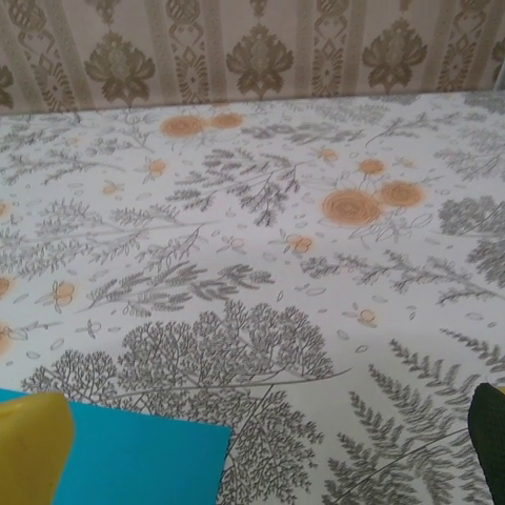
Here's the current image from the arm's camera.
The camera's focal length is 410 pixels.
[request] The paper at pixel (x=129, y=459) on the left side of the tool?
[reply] Yes
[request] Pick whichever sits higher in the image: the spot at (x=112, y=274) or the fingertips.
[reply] The spot at (x=112, y=274)
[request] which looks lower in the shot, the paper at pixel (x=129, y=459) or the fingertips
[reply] The paper at pixel (x=129, y=459)
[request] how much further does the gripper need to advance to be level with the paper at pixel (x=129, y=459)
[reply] 5.2 centimeters
